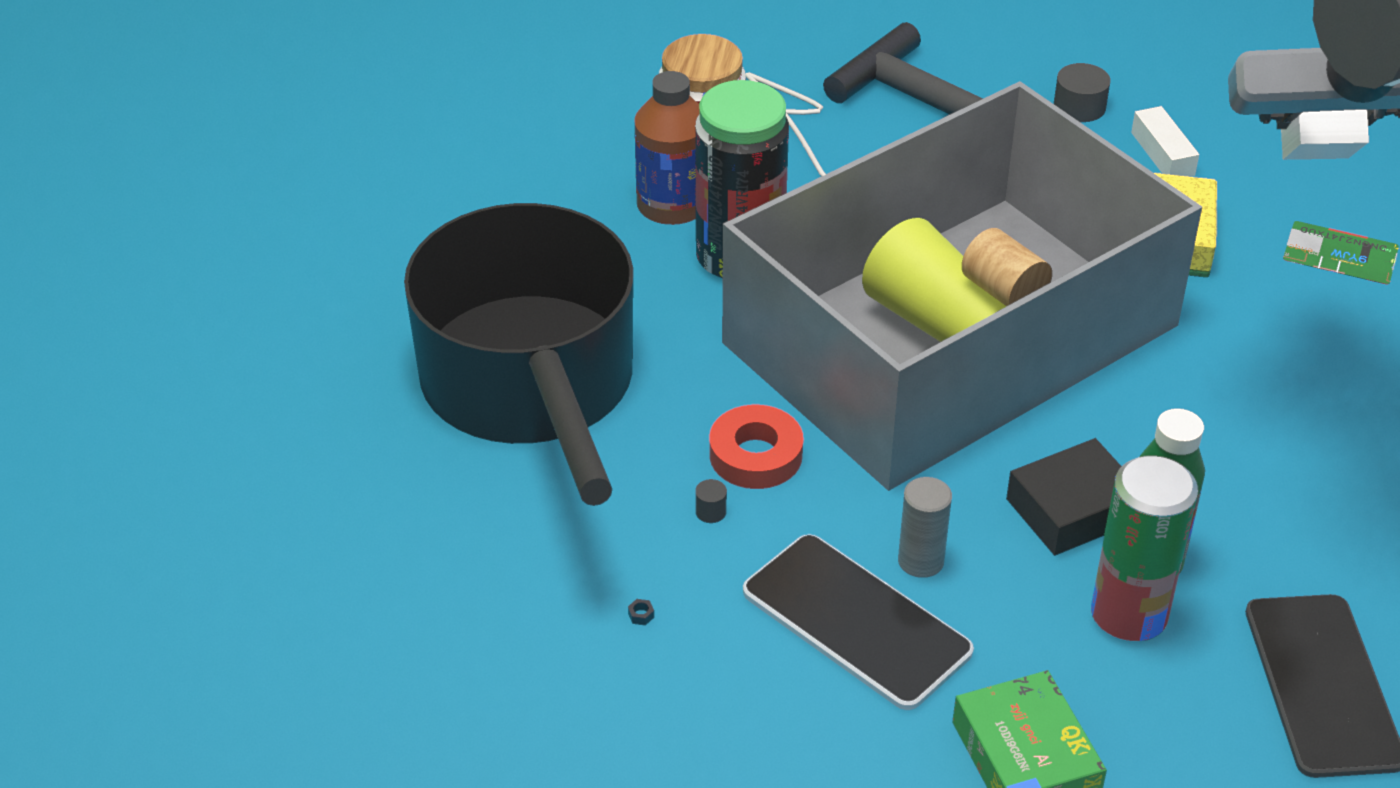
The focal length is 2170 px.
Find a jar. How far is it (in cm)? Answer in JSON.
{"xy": [737, 160], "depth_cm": 165.6}
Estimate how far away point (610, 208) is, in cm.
181.5
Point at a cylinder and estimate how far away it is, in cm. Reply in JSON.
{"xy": [710, 501], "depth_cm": 154.2}
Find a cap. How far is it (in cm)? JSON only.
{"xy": [1082, 91], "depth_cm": 188.3}
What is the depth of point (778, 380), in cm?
164.6
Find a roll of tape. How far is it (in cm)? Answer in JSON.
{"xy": [751, 463], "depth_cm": 157.4}
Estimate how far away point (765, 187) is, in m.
1.680
